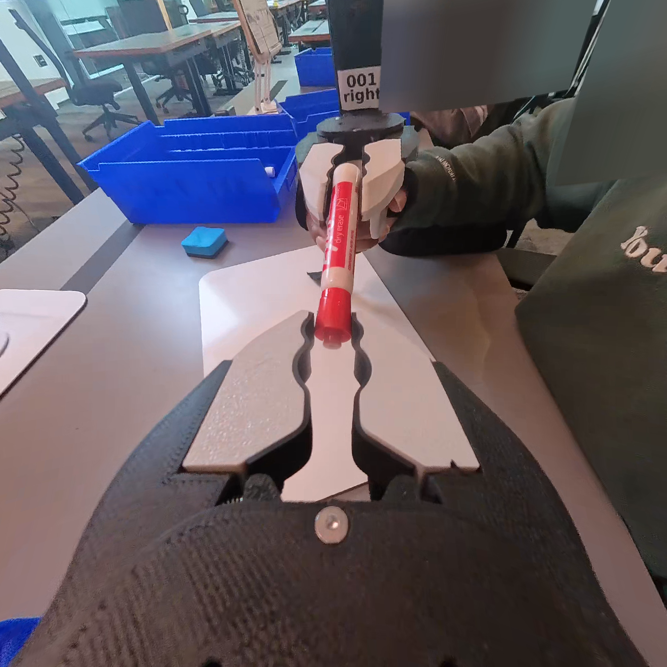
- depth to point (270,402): 79 millimeters.
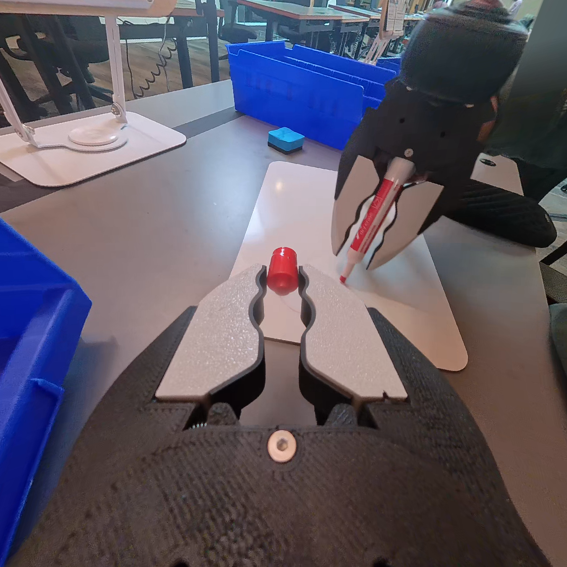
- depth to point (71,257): 228 millimeters.
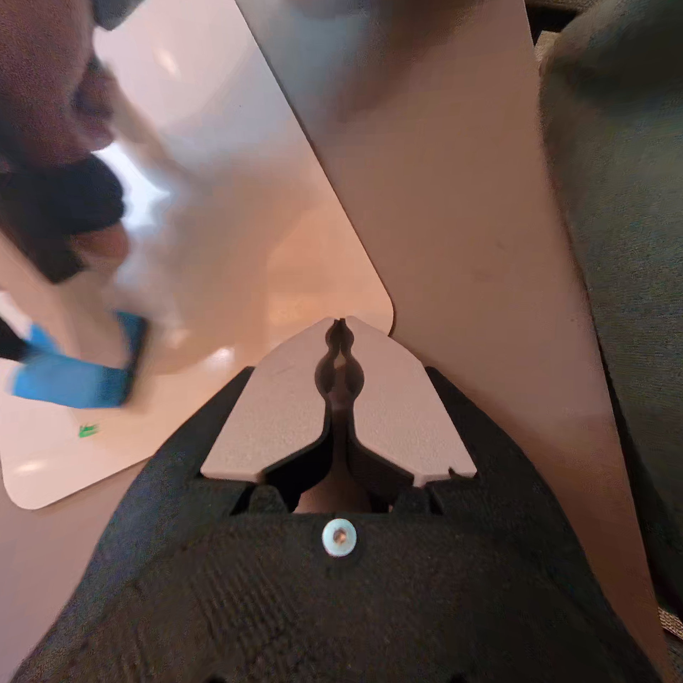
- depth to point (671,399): 101 millimeters.
